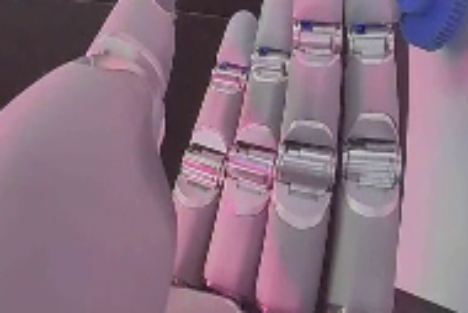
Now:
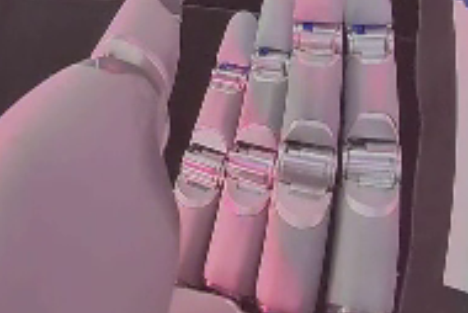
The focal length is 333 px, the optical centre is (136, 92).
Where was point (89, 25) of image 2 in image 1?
[68, 27]
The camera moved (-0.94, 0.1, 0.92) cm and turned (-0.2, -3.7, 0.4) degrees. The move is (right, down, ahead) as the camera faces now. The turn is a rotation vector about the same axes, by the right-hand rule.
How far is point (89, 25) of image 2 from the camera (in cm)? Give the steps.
Same point in image 1: (68, 27)
Lens distortion: too large to triangulate
Depth ≈ 89.8 cm
